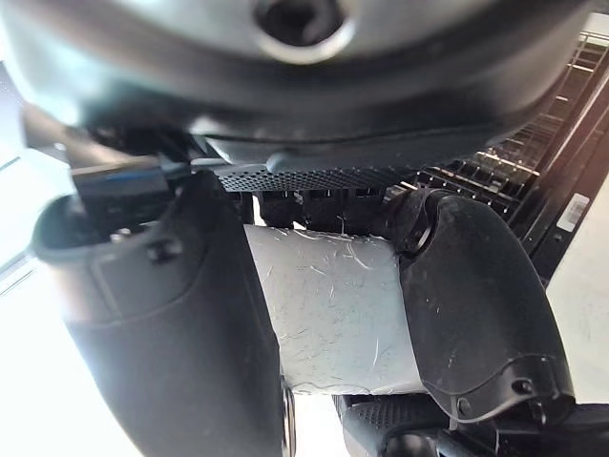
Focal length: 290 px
Relative to the camera, pixel x=114, y=255 sits at a depth of 4.5 centimeters.
Of pixel x=478, y=216 and pixel x=230, y=406, the one sitting further away is pixel x=478, y=216.
From where the picture was taken, pixel x=336, y=304 is about 9.7 centimeters away.
The picture puts pixel x=471, y=345 at a depth of 9.6 centimeters.
Pixel x=218, y=260 lies at roughly 5.7 centimeters from the camera.
The z-distance from the camera to pixel x=530, y=316 is 9.4 centimeters.
In the real scene, pixel x=114, y=255 and pixel x=471, y=345 are separated by 10.6 centimeters, point to point.
